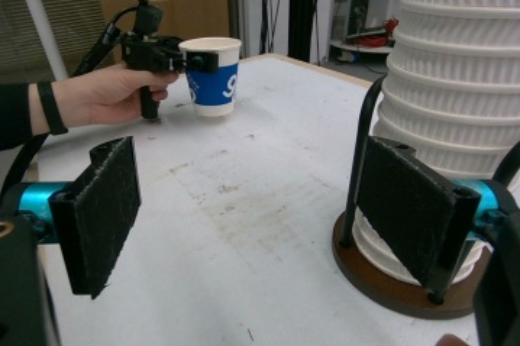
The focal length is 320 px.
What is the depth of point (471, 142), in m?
0.14
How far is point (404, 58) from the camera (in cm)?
15.5
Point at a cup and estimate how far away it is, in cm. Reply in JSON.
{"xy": [210, 83], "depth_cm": 40.5}
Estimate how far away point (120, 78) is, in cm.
38.9
